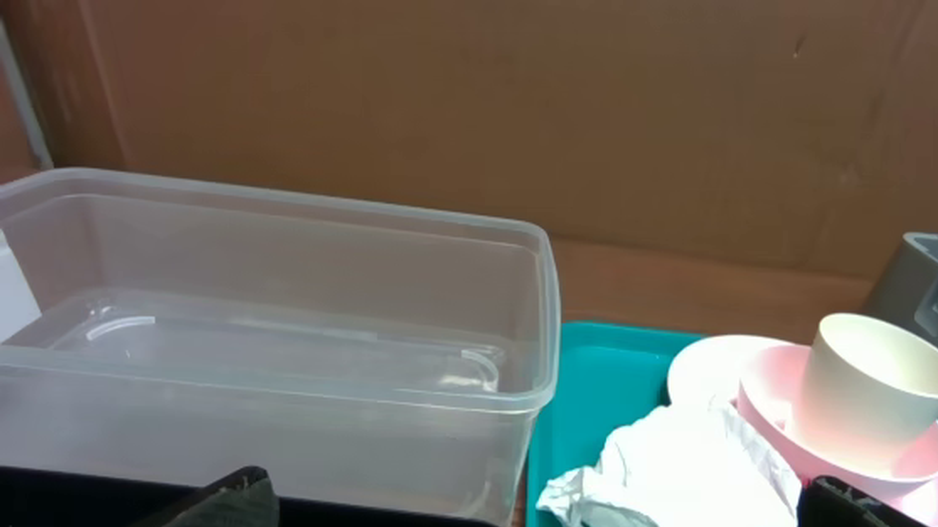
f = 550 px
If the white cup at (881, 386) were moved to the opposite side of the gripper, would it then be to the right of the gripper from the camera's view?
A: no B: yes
A: no
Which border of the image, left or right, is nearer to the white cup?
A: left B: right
B: right
